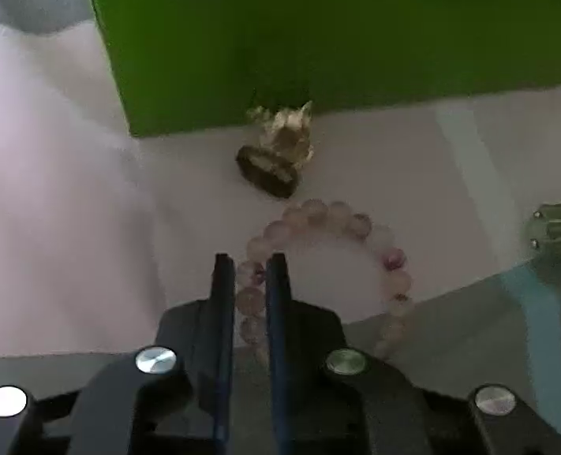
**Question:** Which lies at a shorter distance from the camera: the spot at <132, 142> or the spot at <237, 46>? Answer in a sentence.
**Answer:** The spot at <237, 46> is closer to the camera.

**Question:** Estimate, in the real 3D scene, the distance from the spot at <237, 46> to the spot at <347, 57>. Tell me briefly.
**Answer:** About 3.6 centimetres.

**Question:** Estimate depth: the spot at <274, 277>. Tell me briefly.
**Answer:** About 11.5 centimetres from the camera.

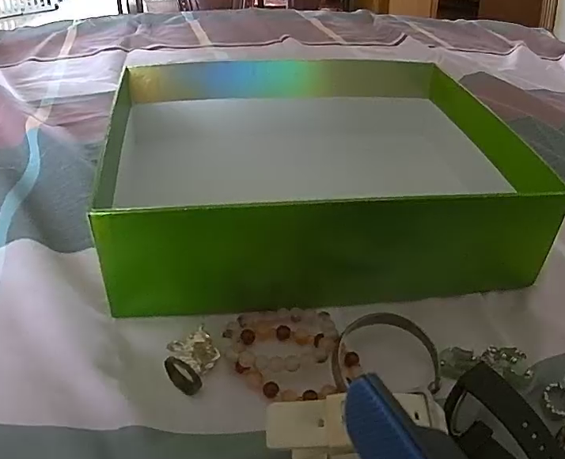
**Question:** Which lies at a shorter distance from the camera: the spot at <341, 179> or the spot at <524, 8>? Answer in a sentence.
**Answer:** The spot at <341, 179> is closer to the camera.

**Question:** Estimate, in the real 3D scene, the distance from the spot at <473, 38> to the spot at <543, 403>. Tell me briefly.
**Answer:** About 74.2 centimetres.

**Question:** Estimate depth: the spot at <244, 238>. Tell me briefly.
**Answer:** About 23.2 centimetres from the camera.

